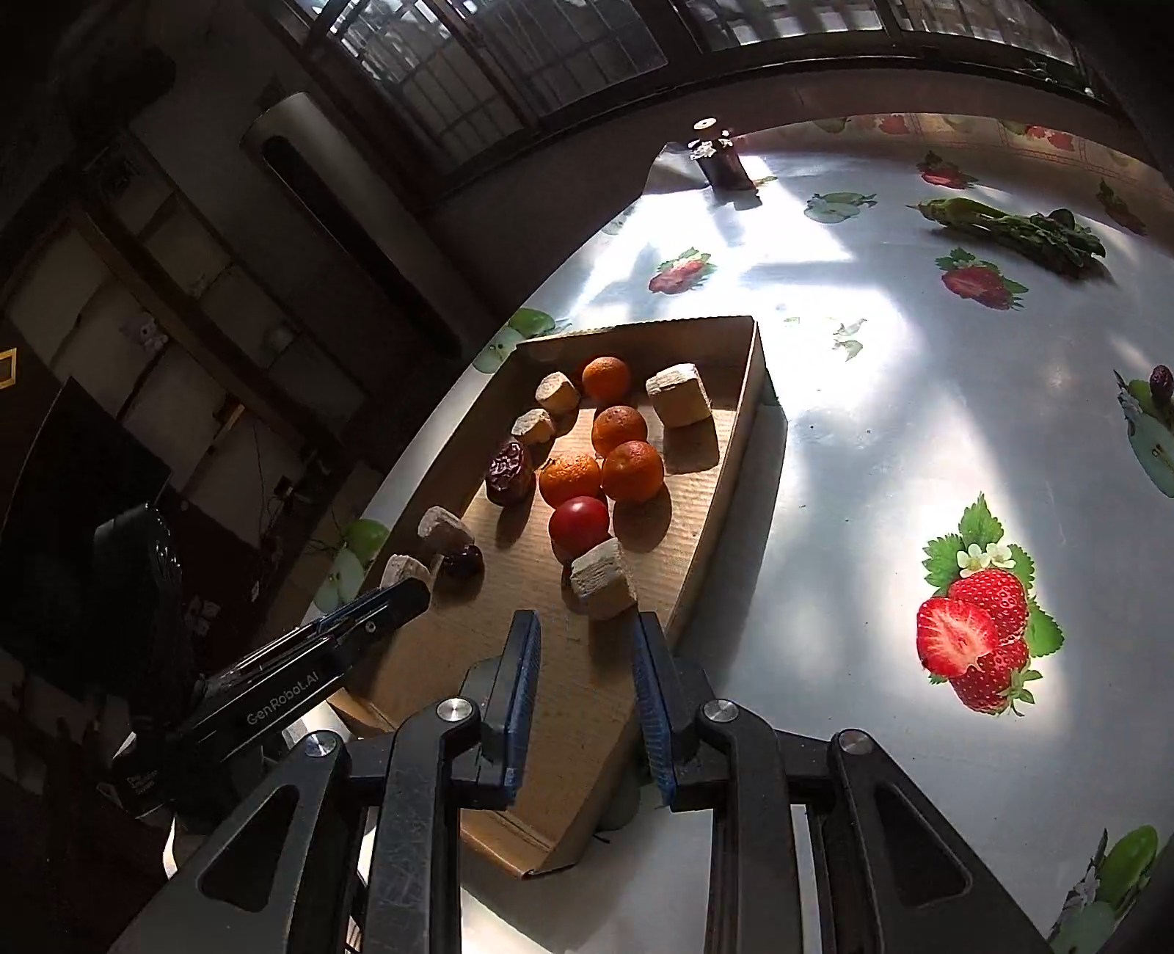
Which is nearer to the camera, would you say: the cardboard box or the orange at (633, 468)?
The cardboard box is the nearer one.
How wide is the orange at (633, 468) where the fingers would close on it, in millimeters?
The orange at (633, 468): about 32 millimeters.
